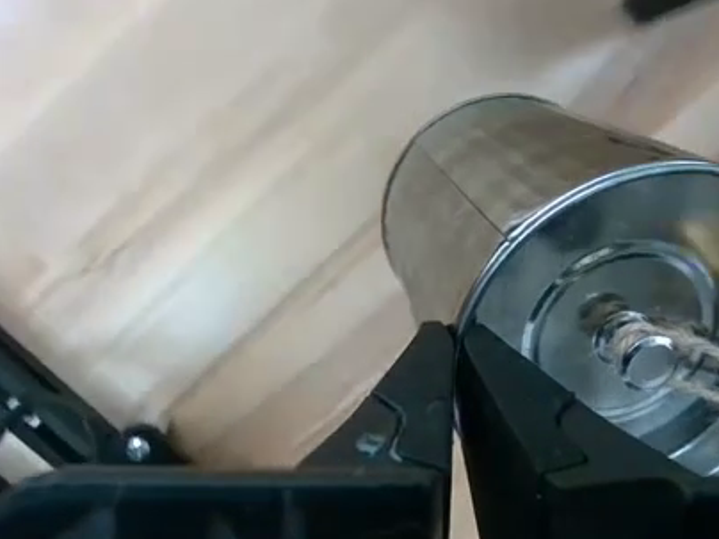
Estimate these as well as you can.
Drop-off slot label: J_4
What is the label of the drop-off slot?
J_4

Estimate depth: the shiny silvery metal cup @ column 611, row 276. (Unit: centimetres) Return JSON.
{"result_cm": 11.8}

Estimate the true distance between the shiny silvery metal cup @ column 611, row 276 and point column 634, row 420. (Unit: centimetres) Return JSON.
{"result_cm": 3.7}

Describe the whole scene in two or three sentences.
A shiny, cylindrical metal container lies on its side on a pale wooden surface, with a rope-like cord at the end facing the camera. Black gripper fingers reach in from the bottom of the view, close to the container's rim. Some other dark equipment is partly visible at the lower left.

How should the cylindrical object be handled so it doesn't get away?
Grip gently and keep it from rolling.

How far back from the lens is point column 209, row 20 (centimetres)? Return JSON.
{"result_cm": 28.2}

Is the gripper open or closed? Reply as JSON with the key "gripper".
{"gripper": "closed"}

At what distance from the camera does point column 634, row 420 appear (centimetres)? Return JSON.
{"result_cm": 13.0}

